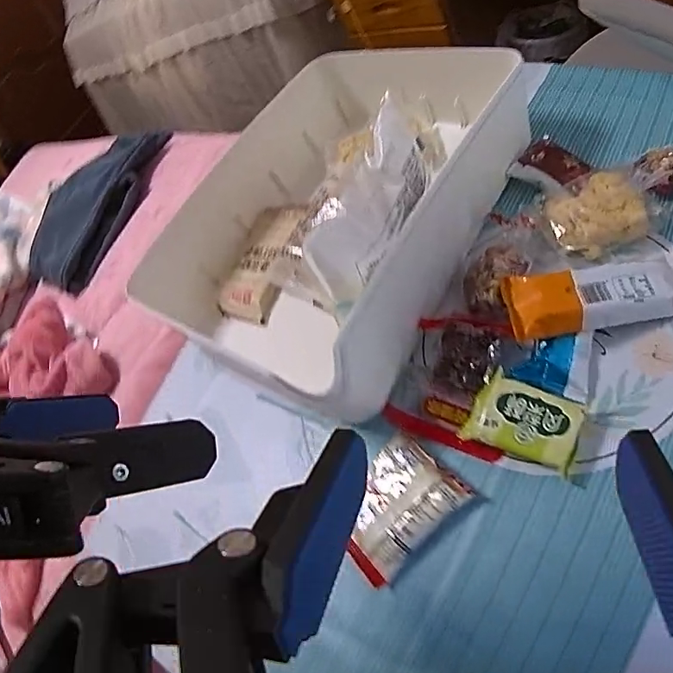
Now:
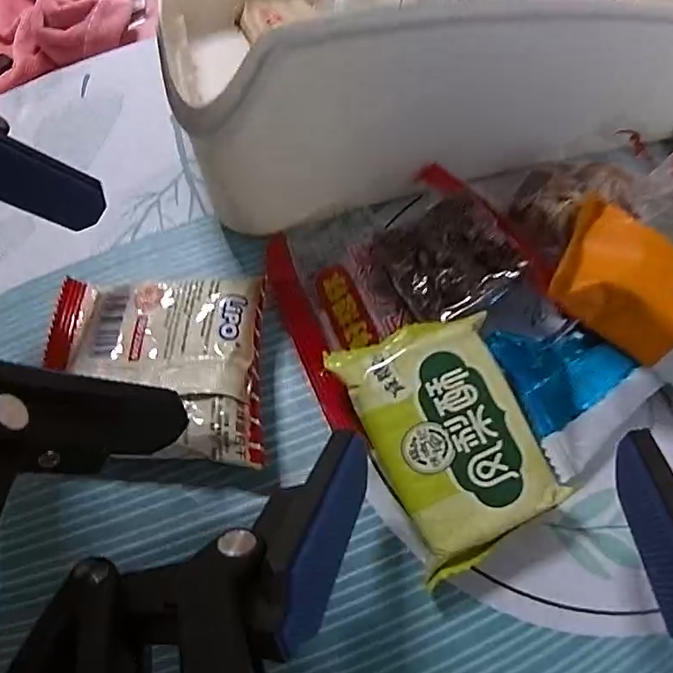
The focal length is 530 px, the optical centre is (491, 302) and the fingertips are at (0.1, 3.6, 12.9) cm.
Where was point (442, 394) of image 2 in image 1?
[513, 411]
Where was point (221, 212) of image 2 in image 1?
[352, 421]
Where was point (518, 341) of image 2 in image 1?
[522, 365]
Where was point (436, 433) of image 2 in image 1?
[523, 426]
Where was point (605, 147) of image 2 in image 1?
[481, 229]
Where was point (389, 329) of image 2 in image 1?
[470, 403]
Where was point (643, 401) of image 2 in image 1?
[591, 344]
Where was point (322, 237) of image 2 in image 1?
[408, 392]
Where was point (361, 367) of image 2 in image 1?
[476, 427]
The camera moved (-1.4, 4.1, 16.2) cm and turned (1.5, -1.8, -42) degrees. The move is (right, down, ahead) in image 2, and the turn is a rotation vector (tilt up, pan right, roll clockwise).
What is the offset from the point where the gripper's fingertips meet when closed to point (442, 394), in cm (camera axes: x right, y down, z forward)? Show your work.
Match in image 1: (513, 411)
Lens distortion: small
Without the rotation = (513, 411) rotated by (-1.5, 1.8, 42) degrees = (444, 417)
Shift in y = 417 - 394 = 23 px
Pixels from centre = 417 - 302 = 115 px
Depth = (focal length * move down - pixels from centre * move ahead) / shift = (530 * 4.1 - 115 * 16.2) / 23 = (2173 - 1863) / 23 = 310 / 23 = 13.5 cm
Right of the camera = (x - centre x) * depth / focal length = (442 - 491) * 13.5 / 530 = -1.2 cm
Down from the camera = (y - centre y) * depth / focal length = (394 - 302) * 13.5 / 530 = 2.3 cm
From the fingertips = (right, down, depth) - fingertips = (-1.2, 2.3, 13.5) - (0.1, 3.6, 12.9) = (-1.3, -1.3, 0.6) cm
Is that point where the fingertips would close? maybe
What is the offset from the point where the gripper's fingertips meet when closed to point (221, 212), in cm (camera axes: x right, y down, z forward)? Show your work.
Match in image 1: (352, 421)
Lens distortion: too large to triangulate
Estimated depth ~ 17.3 cm
Right of the camera ~ -9.8 cm
Down from the camera ~ -3.3 cm
From the fingertips = (right, down, depth) - fingertips = (-9.8, -3.3, 17.3) - (0.1, 3.6, 12.9) = (-9.9, -6.9, 4.4) cm
Is that point where the fingertips would close? no
